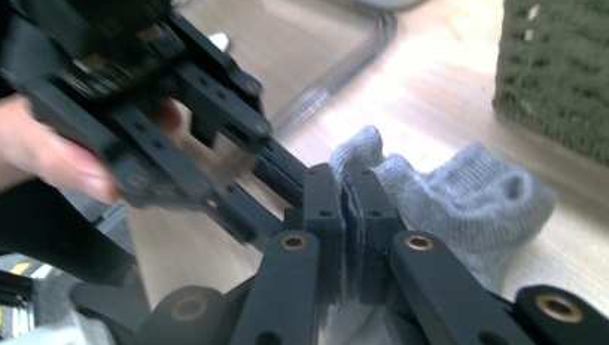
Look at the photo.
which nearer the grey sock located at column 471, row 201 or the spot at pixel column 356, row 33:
the grey sock located at column 471, row 201
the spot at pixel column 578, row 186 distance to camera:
127 millimetres
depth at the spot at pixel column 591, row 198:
123 millimetres
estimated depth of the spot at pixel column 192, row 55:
154 millimetres
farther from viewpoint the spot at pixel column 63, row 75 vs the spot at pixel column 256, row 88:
the spot at pixel column 256, row 88
